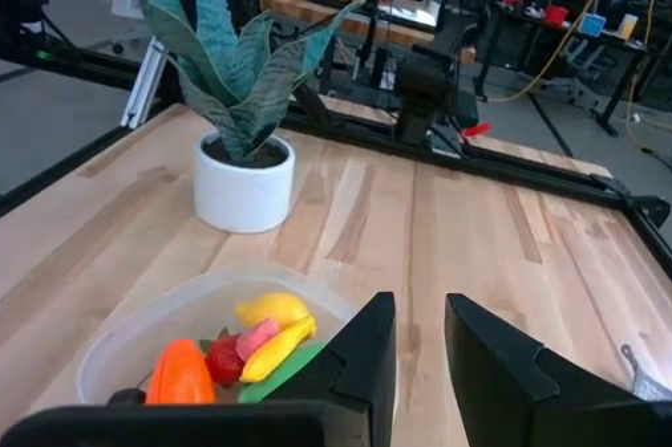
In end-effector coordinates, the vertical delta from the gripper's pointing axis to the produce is 11 centimetres down.
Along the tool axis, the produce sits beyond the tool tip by 14 centimetres.
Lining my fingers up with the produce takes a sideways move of 10 centimetres left.
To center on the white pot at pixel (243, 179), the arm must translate left.
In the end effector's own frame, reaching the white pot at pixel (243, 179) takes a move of 15 centimetres left, 4 centimetres down and 30 centimetres forward.
